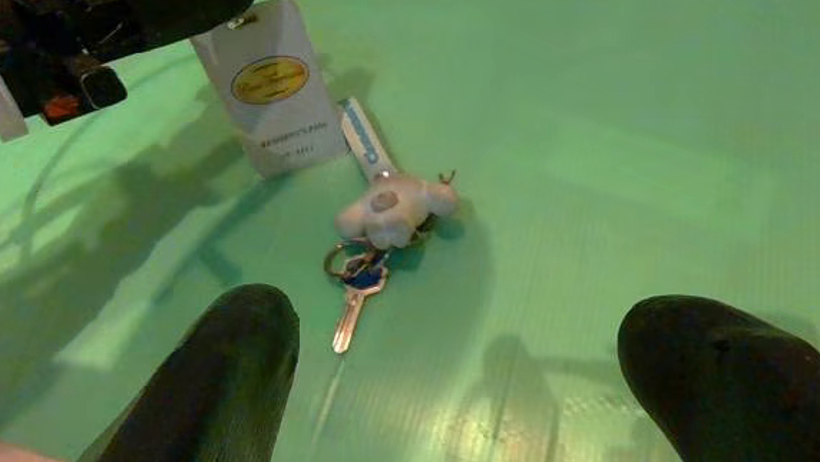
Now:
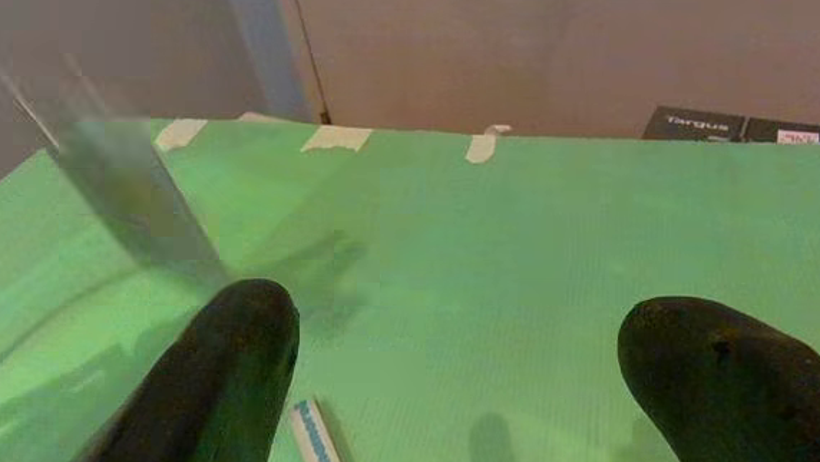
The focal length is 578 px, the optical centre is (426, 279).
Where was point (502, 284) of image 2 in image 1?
[528, 1]
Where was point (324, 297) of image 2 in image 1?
[361, 22]
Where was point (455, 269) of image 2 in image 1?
out of view
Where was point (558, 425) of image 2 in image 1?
[570, 108]
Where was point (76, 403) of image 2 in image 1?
[153, 116]
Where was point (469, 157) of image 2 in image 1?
out of view
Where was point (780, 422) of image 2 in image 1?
on the gripper
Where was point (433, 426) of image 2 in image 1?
[459, 115]
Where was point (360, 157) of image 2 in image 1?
out of view
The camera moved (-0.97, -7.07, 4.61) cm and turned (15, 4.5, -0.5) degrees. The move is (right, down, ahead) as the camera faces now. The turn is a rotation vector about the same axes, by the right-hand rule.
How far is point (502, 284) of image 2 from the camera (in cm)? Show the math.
In image 1: (528, 1)
Lens distortion: small
Without the rotation = (528, 1) rotated by (-15, -4.5, 0.5) degrees = (477, 172)
Shift in y = 172 - 284 = -112 px
Pixels from centre = 172 - 279 = -107 px
Depth = (focal length * move down - pixels from centre * move ahead) / shift = (578 * (-7.07) - (-107) * 4.61) / (-112) = (-4086.46 - (-493.27)) / (-112) = -3593.19 / (-112) = 32.1 cm
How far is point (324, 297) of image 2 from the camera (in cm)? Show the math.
In image 1: (361, 22)
Lens distortion: small
Without the rotation = (361, 22) rotated by (-15, -4.5, 0.5) degrees = (322, 185)
Shift in y = 185 - 297 = -112 px
Pixels from centre = 185 - 279 = -94 px
Depth = (focal length * move down - pixels from centre * move ahead) / shift = (578 * (-7.07) - (-94) * 4.61) / (-112) = (-4086.46 - (-433.34)) / (-112) = -3653.12 / (-112) = 32.6 cm
